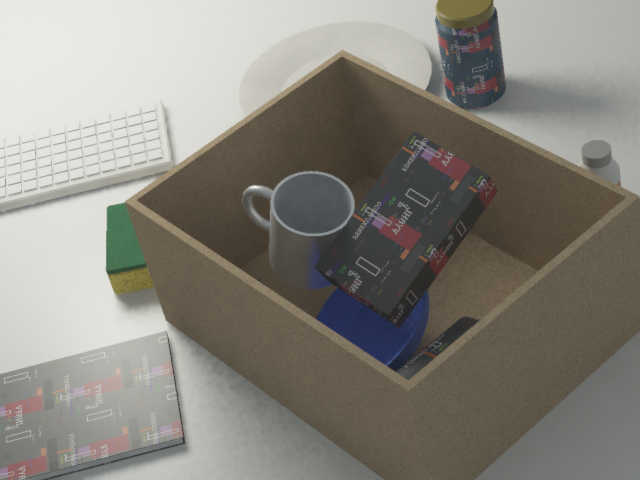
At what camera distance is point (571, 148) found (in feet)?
5.71

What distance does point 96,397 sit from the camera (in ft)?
5.15

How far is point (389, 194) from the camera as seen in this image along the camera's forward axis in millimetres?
1490

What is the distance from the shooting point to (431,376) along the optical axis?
1303 millimetres

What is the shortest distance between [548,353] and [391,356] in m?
0.17

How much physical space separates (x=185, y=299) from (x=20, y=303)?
24.2 cm

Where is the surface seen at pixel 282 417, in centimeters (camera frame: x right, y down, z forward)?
(-3.7, 17.4, 152.1)

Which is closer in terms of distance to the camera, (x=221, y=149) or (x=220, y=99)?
(x=221, y=149)

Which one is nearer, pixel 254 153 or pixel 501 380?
pixel 501 380

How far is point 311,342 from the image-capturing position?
1385mm

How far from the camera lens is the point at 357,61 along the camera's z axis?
1641 millimetres

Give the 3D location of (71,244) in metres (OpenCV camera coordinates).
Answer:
(-0.283, 0.005, 1.770)

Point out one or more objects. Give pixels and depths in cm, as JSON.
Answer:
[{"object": "mug", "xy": [305, 213], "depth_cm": 157.8}, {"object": "jar", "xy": [470, 52], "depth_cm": 176.0}]

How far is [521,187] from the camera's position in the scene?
5.041 feet

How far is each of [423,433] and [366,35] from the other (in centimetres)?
74.8

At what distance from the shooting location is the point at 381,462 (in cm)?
142.3

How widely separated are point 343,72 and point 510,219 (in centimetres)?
24.5

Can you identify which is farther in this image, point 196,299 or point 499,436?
point 196,299
